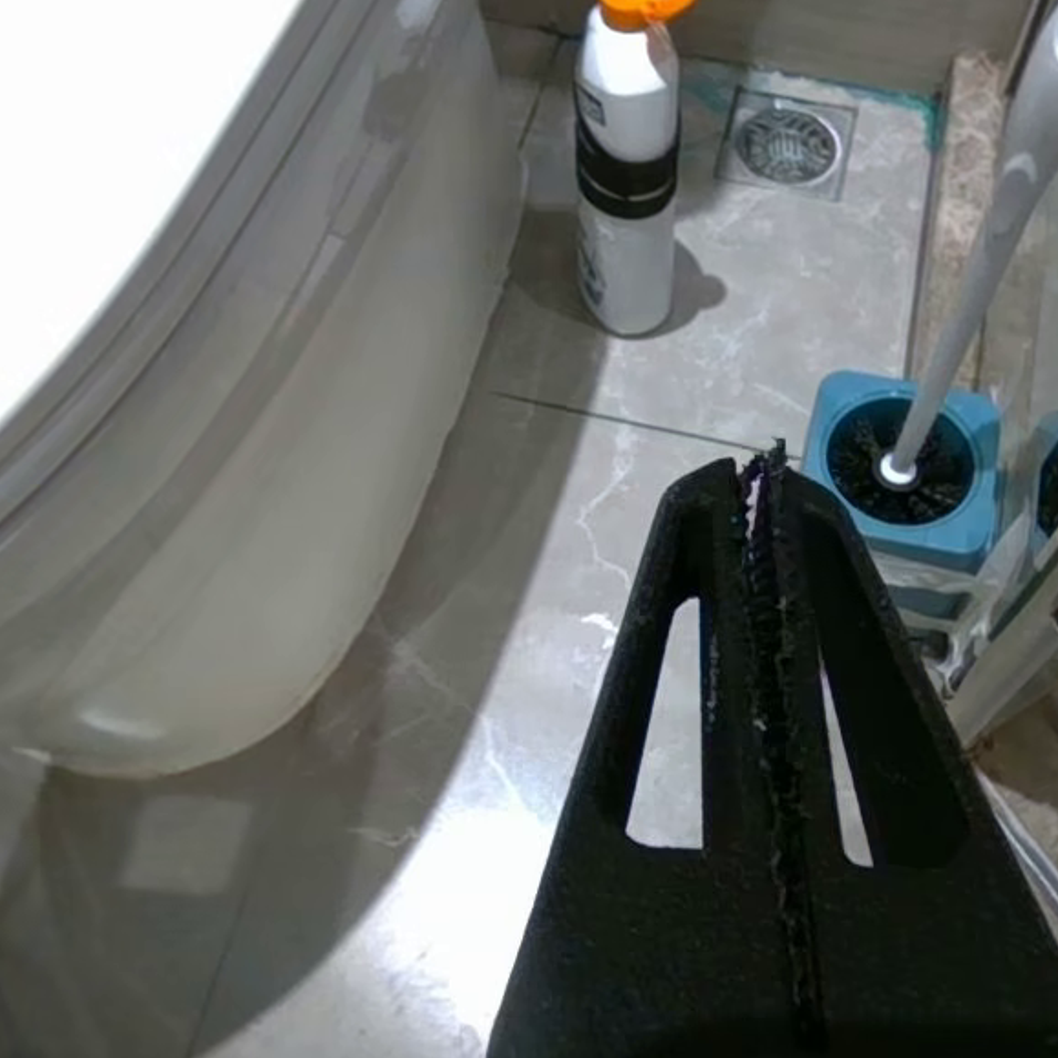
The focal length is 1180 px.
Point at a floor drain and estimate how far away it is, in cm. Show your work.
Pixel: (782, 139)
Endpoints: (736, 135), (837, 157)
Apparent size = √((837 - 736)² + (157 - 135)²) = 103 px
True size ≈ 7.7 cm
Depth = focal length · true size / apparent size = 1180 · 7.7 / 103 = 88.2 cm
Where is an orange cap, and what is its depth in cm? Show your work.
Pixel: (636, 6)
Endpoints: (600, 0), (695, 0)
Apparent size = 695 - 600 = 95 px
True size ≈ 5.0 cm
Depth = focal length · true size / apparent size = 1180 · 5.0 / 95 = 62.1 cm
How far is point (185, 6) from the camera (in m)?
0.380
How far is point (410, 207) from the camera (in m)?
0.639
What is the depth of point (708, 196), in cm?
84.6
